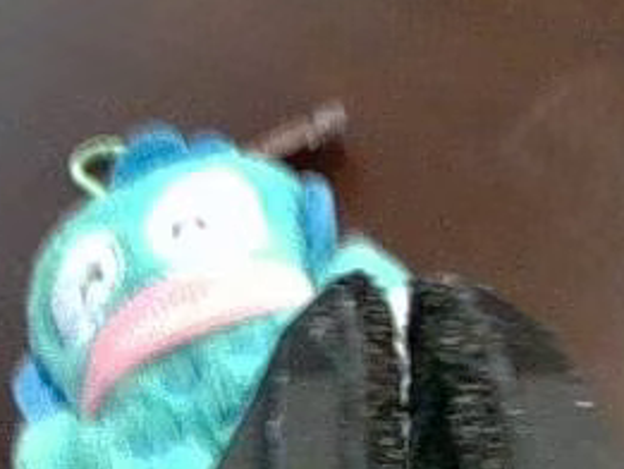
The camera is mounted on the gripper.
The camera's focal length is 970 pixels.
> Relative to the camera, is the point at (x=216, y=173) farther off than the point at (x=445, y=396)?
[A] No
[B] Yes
[B]
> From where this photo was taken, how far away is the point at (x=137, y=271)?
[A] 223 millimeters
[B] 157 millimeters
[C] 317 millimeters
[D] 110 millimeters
[B]
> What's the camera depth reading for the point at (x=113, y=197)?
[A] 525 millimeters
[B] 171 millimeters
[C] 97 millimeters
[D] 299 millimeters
[B]
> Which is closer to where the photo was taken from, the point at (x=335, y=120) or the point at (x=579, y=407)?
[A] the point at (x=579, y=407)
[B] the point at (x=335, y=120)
[A]
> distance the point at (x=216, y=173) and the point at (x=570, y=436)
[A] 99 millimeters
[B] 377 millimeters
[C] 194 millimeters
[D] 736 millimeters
[A]
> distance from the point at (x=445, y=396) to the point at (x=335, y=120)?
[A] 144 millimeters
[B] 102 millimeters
[A]
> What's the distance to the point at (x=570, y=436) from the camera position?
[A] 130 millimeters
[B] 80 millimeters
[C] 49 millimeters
[B]
